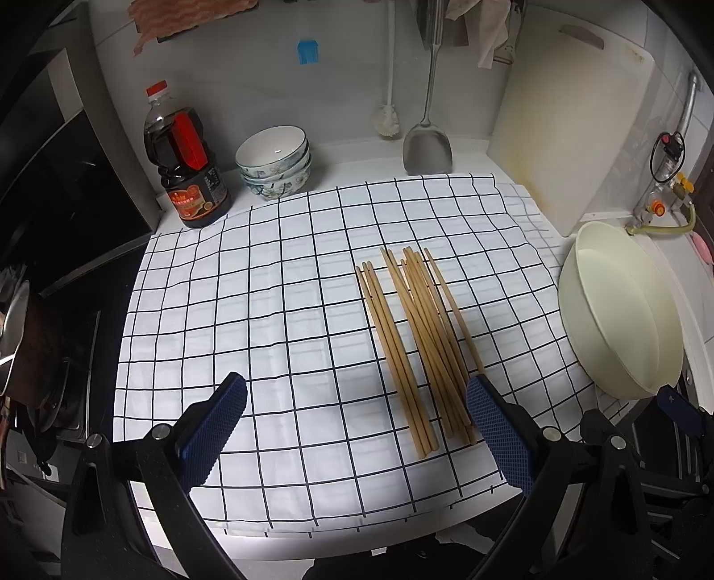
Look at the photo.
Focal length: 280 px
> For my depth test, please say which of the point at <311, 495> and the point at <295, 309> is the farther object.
the point at <295, 309>
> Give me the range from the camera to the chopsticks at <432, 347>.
about 11.4 inches
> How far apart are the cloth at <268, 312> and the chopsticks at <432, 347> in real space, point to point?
about 7.7 inches
